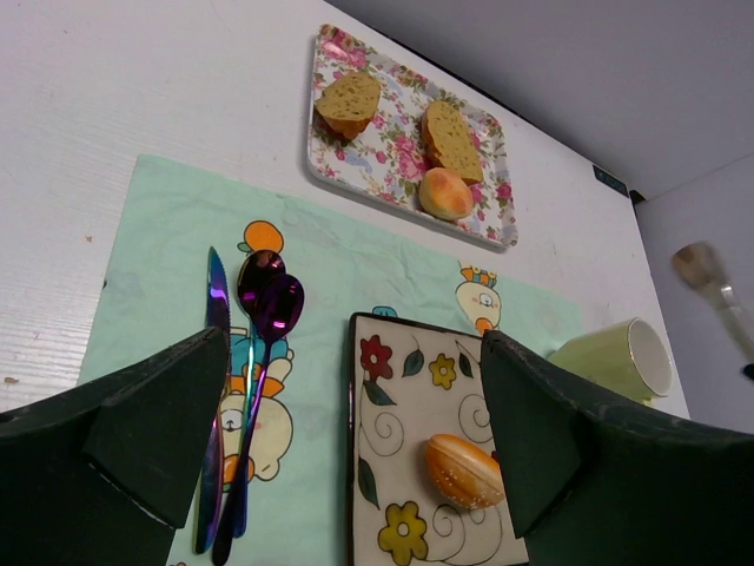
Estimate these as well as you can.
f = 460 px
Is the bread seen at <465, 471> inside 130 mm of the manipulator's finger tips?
No

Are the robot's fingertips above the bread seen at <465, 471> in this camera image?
Yes

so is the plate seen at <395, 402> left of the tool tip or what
No

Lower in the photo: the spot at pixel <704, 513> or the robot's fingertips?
The spot at pixel <704, 513>

